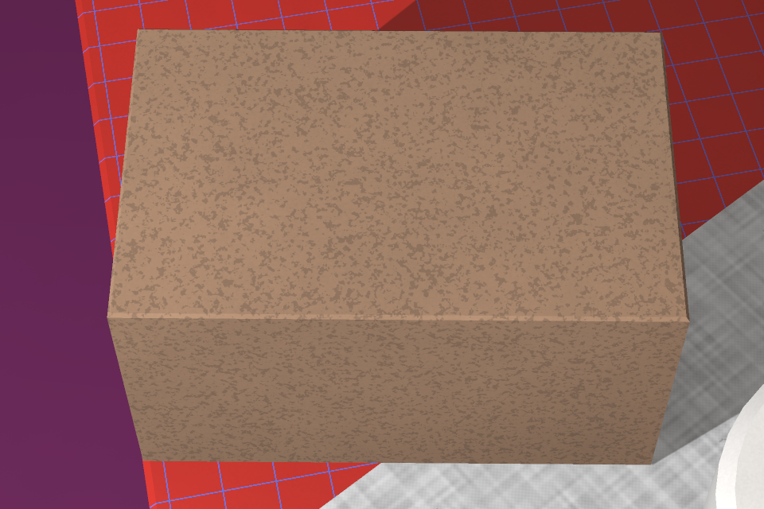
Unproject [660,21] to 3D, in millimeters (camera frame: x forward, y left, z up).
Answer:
(563, -86, 72)

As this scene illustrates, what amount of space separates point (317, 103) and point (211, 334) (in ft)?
0.22

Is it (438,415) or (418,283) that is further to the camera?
(438,415)

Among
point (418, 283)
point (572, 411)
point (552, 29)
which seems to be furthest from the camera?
point (552, 29)

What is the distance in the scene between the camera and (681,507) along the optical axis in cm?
47.4

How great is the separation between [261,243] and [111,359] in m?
0.80

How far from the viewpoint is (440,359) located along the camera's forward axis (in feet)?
1.42

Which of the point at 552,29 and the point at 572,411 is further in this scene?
the point at 552,29

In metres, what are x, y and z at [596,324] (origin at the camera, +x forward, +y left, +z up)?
(0.419, -0.049, -0.016)

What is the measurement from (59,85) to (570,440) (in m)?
0.93

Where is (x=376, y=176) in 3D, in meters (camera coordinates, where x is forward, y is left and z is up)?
(0.439, 0.001, 0.019)

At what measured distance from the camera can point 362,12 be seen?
1.853ft

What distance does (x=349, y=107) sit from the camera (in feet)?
1.48

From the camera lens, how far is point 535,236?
42.9 cm

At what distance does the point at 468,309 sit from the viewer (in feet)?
1.37

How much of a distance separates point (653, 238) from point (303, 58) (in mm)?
99

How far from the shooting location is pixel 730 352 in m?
0.50

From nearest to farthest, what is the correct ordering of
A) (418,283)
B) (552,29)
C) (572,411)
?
1. (418,283)
2. (572,411)
3. (552,29)

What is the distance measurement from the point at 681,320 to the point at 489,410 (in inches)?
2.40

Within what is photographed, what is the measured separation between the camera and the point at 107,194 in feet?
1.74

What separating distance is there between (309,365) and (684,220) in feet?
0.46

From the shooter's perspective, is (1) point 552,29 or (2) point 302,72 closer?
(2) point 302,72

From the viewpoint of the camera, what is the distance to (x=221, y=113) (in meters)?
0.45
